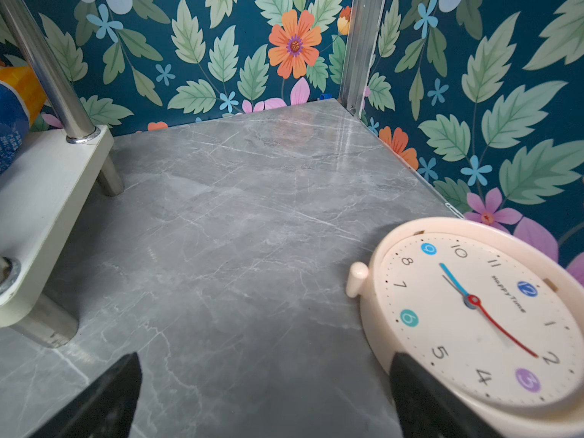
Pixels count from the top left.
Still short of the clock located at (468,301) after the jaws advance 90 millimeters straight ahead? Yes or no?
no
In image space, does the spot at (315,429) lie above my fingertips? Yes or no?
No.
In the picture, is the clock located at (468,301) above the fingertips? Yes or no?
Yes.
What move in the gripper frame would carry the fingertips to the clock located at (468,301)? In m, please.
In the end effector's own frame, reaching the clock located at (468,301) takes a move of 0.127 meters to the right, 0.025 meters down and 0.056 meters forward.
